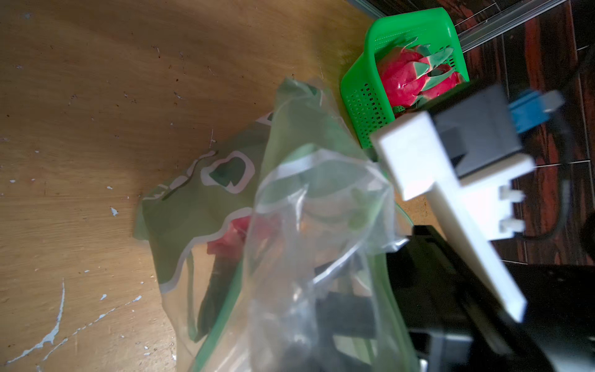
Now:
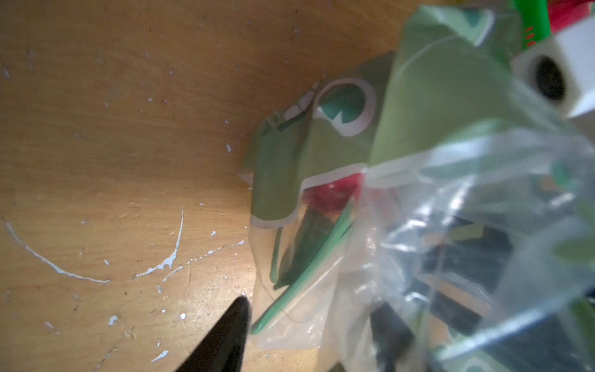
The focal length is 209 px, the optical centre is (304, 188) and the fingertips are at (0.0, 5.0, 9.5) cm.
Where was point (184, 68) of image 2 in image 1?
[54, 145]
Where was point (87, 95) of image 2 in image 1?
out of view
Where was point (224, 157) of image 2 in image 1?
[110, 220]
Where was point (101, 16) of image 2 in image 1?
out of view
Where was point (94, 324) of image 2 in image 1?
out of view
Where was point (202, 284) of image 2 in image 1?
[94, 350]
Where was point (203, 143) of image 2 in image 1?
[83, 212]
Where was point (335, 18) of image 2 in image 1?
[218, 81]
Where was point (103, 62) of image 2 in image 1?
out of view
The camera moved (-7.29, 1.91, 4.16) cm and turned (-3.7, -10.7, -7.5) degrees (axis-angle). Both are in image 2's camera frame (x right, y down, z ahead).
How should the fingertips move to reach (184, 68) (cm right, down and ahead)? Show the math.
Same point in image 1: (54, 145)
Lens distortion: small
With the camera's turn undone = (54, 145) rotated by (3.7, 10.7, 7.5) degrees = (136, 114)
Parallax in x = 136 − 184 = -48 px
Pixels from centre = 136 − 304 = -168 px
Depth = (focal length × move right − pixels from centre × move ahead) ÷ parallax = (209 × (-7.29) − (-168) × 4.16) ÷ (-48) = (-1523.61 − (-698.88)) ÷ (-48) = -824.73 ÷ (-48) = 17.2 cm
Right of the camera ≈ -10.0 cm
Down from the camera ≈ -9.4 cm
From the fingertips = (right, down, depth) − fingertips = (-10.0, -9.4, 17.2) − (0.0, 5.0, 9.5) = (-10.0, -14.4, 7.7) cm
Between the fingers? no
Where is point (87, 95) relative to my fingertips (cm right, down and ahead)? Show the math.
Same point in image 1: out of view, so can't triangulate
Estimated depth ≈ 14.6 cm
Right of the camera ≈ -15.3 cm
Down from the camera ≈ -6.1 cm
From the fingertips = (right, down, depth) − fingertips = (-15.3, -6.1, 14.6) − (0.0, 5.0, 9.5) = (-15.3, -11.1, 5.1) cm
Between the fingers? no
